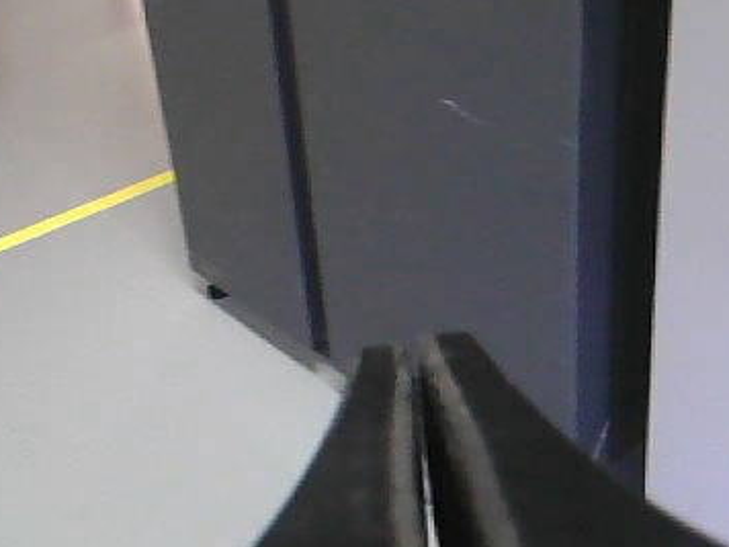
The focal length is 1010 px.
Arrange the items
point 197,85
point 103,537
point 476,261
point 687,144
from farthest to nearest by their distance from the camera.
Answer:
point 197,85
point 103,537
point 476,261
point 687,144

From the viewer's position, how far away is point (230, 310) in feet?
5.868

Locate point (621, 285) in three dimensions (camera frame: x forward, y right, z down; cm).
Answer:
(107.0, 26.8, 1.2)

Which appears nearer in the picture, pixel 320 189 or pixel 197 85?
pixel 320 189

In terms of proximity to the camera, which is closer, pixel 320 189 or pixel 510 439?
pixel 510 439

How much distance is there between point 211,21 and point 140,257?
0.682m

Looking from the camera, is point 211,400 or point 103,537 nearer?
point 103,537

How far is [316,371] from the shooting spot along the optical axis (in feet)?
5.292

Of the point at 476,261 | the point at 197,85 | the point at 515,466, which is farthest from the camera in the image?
the point at 197,85

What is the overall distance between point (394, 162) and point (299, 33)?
0.696 ft

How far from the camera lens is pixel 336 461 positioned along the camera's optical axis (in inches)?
3.53

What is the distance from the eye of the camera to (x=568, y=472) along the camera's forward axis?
0.279 ft

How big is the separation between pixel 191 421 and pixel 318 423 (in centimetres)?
19.5

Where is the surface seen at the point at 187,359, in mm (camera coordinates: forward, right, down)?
(1682, -292, 141)

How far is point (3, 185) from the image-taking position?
2.359m

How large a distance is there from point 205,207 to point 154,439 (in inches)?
15.47

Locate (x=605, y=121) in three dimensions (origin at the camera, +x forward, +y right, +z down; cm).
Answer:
(96.7, 23.1, -14.6)

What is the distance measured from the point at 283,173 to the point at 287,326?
292 millimetres

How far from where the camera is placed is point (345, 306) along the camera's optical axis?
1.450 meters

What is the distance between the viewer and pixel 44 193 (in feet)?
7.574

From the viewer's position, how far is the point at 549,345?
112.3cm

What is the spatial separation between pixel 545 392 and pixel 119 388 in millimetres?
759

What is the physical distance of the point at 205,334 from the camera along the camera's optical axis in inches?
68.32
